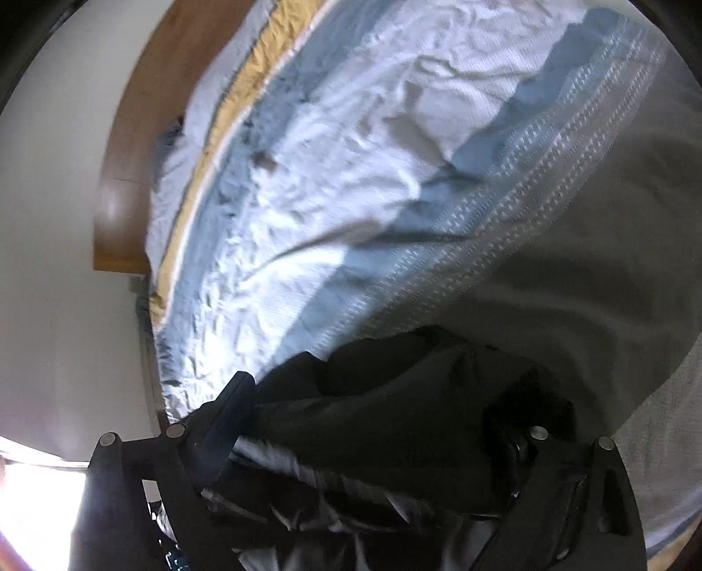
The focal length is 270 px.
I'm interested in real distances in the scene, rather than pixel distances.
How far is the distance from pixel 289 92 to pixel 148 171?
1017 mm

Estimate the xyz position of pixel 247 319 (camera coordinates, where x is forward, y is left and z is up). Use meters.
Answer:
(0.443, 0.192, -0.034)

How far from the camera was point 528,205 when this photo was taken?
0.160m

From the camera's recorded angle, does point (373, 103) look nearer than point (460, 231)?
No

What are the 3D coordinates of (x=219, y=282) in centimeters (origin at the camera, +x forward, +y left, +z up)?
(54.2, 30.4, 3.8)

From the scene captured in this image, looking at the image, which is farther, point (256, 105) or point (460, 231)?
point (256, 105)

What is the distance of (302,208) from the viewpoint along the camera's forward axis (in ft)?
1.121

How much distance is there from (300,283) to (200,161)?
2.632ft

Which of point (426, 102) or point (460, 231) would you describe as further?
point (426, 102)

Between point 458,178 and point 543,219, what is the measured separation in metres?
0.081

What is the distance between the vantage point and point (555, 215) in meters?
0.146

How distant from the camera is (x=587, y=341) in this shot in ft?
0.417

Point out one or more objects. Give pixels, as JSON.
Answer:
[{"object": "yellow band", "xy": [246, 88]}]

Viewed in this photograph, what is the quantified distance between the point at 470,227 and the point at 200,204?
84.0 centimetres

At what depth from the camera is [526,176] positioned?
0.161m

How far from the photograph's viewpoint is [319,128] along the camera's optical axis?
13.29 inches

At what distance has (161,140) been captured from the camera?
0.806m

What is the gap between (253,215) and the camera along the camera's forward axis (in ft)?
1.469
